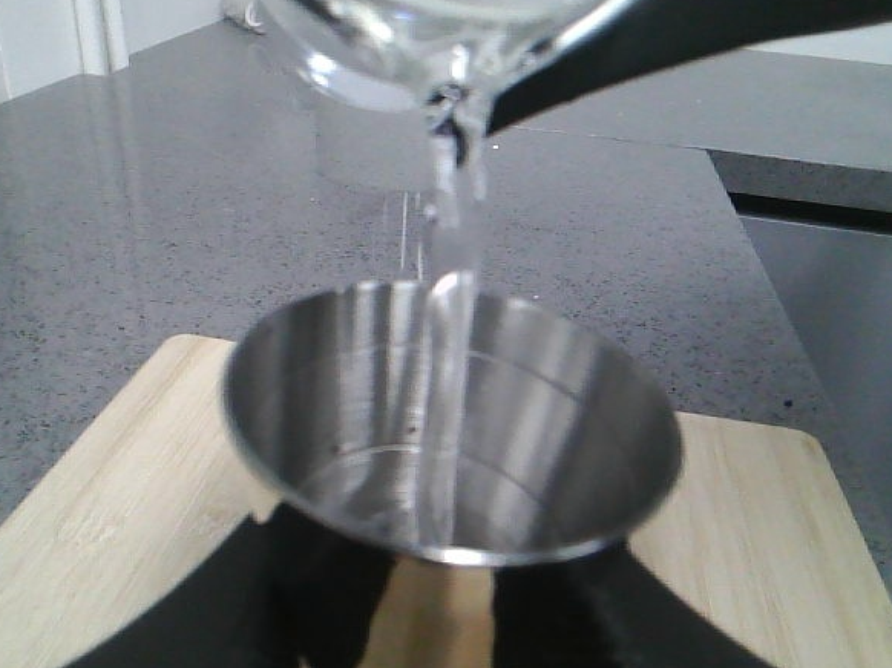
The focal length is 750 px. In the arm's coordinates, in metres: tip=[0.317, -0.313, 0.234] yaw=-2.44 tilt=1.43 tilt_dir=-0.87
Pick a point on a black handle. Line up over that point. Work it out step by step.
Black handle: at (707, 9)
Spot straight below the gripper: (418, 516)
Offset right in the image: about 0.029 m
Offset up in the image: about 0.000 m
Image right, in the arm's axes = (cos(yaw), sin(yaw)) = (cos(-2.44), sin(-2.44)) = (-0.764, -0.645)
Image up, in the arm's axes = (-sin(yaw), cos(yaw)) = (0.645, -0.764)
Move = offset right * image right + offset up * image up = 0.029 * (-0.764, -0.645) + 0.000 * (0.645, -0.764) = (-0.022, -0.019) m
Goal = tip + move = (0.317, -0.313) + (-0.022, -0.019) = (0.295, -0.332) m
Length of the move = sqrt((-0.022)^2 + (-0.019)^2) = 0.029 m
Already lined up (within 0.02 m)? 0.029 >= 0.02, so no
